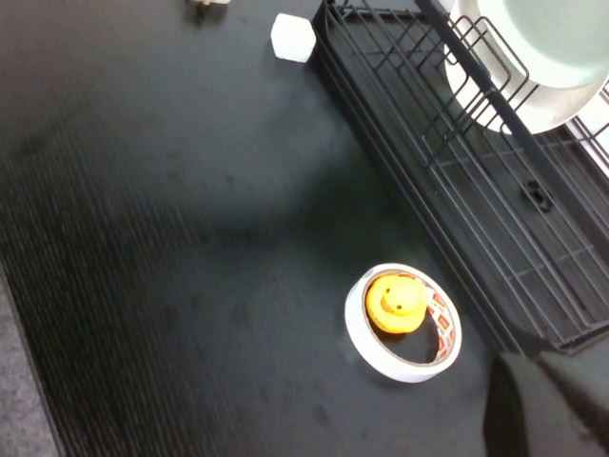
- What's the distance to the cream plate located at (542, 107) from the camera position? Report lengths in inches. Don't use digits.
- twenty-three inches
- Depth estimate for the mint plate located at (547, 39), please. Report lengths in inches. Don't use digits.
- twenty-three inches
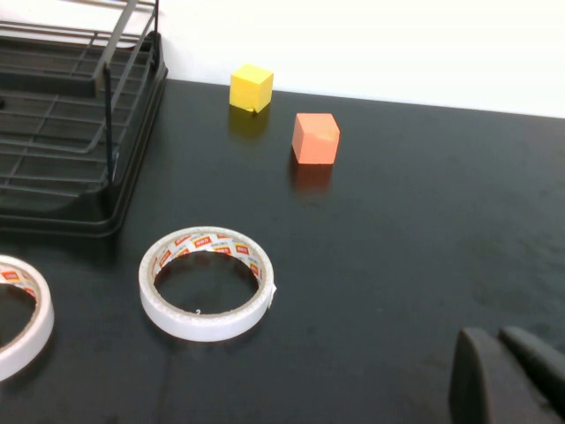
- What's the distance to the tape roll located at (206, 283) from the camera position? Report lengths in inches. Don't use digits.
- sixteen inches
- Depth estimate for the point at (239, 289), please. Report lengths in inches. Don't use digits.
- sixteen inches
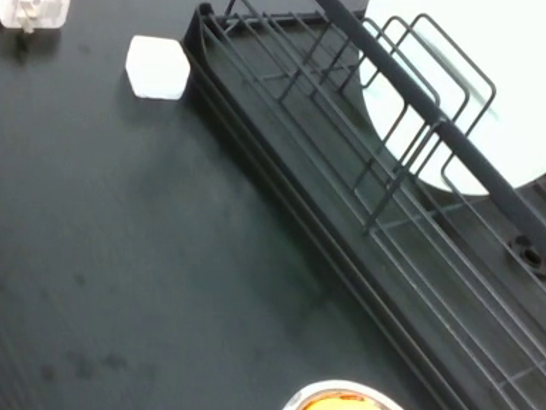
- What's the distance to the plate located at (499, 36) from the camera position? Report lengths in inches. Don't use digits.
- twenty-five inches
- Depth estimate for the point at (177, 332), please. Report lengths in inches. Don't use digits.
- nineteen inches
